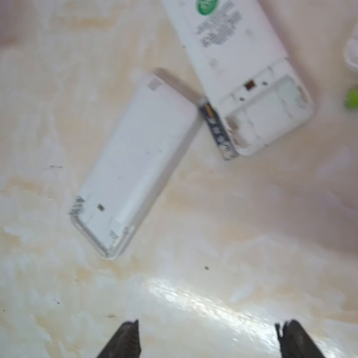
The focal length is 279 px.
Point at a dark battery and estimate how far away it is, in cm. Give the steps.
Location: (216, 129)
Opposite edges: (202, 101), (232, 158)
Size in the image = sqrt((232 - 202)^2 + (158 - 101)^2) = 64 px
Actual size: about 4.2 cm
Distance from the camera = focal length * actual size / size in the image = 279 * 4.2 / 64 = 18.3 cm
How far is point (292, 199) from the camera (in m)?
0.175
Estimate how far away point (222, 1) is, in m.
0.175
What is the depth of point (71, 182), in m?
0.239
